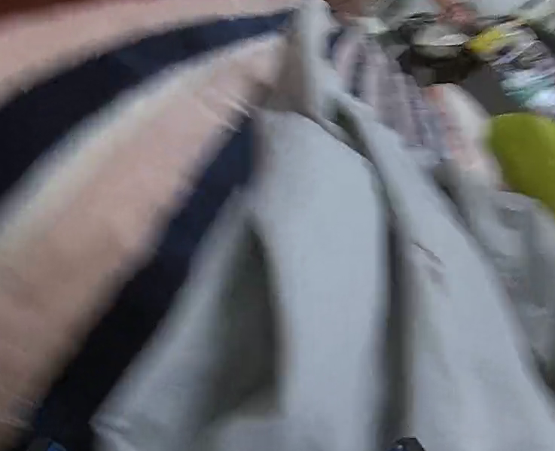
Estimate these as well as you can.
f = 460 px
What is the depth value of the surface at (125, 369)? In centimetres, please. 12.0
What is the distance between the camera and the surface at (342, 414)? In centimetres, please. 11.9
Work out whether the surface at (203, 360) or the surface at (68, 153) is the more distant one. surface at (68, 153)
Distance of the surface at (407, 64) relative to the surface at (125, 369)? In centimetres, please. 262.6
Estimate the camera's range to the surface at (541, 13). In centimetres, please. 224.6
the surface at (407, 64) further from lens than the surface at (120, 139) yes
